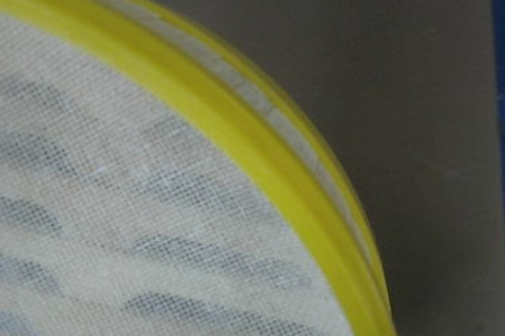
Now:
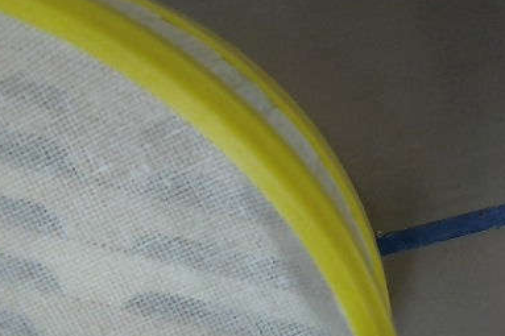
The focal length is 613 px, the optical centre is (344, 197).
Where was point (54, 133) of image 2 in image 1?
moved
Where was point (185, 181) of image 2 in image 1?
moved
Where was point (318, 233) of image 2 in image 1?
moved
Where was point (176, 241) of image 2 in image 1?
moved
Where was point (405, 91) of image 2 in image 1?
out of view
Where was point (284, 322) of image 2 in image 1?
moved
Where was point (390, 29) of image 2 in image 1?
out of view
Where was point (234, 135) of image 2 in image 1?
moved
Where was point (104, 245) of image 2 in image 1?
moved
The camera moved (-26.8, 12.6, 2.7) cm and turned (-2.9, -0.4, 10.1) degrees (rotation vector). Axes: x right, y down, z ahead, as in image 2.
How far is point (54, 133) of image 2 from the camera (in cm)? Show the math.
In image 1: it moved, so can't triangulate
Depth ≈ 14.7 cm
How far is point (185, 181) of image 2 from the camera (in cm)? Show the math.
In image 1: it moved, so can't triangulate
Depth ≈ 14.9 cm
